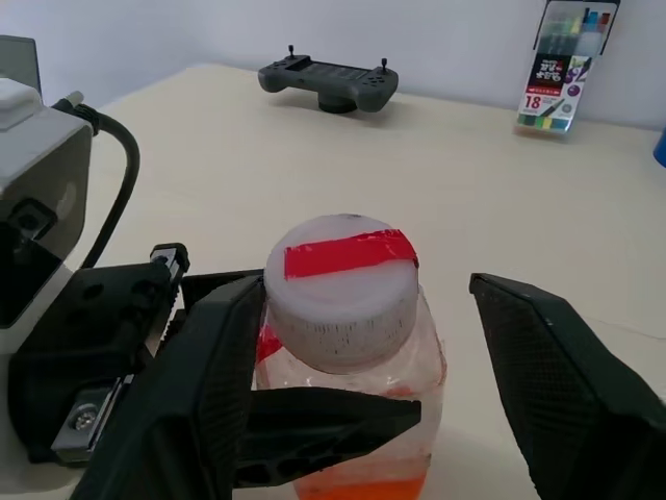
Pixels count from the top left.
Question: If the red-and-white taped cap seen at (340,273) marks the destination, how far should the red strip seen at (370,249) travel left/right, up/down and forward/back as the camera sees it? (in meters)
Answer: 0.008 metres to the left / 0.006 metres down / 0.004 metres back

Question: Does the red-and-white taped cap seen at (340,273) have a width below 0.07 metres? Yes or no?
Answer: yes

Question: What 3D move in camera directions (left/right, up/down, forward/back) takes the bottle seen at (352,328) to the position of the red-and-white taped cap seen at (340,273)? (in meters)
Answer: 0.002 metres to the left / 0.012 metres up / 0.008 metres forward

